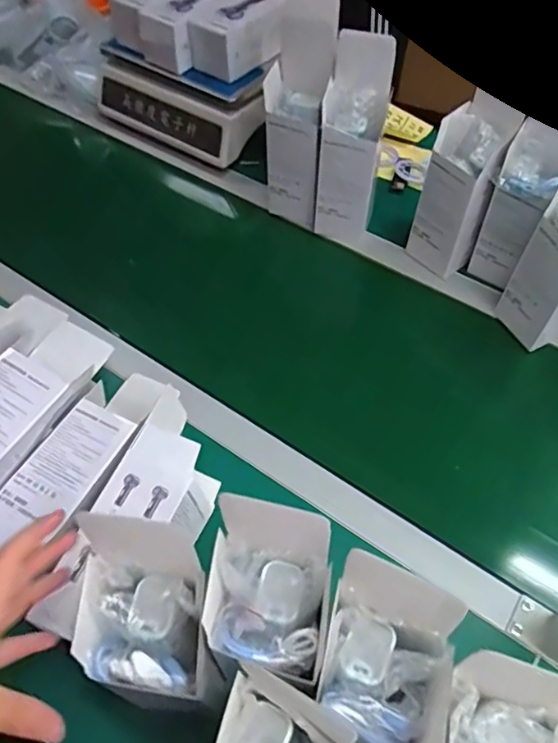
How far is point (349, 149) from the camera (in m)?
0.688
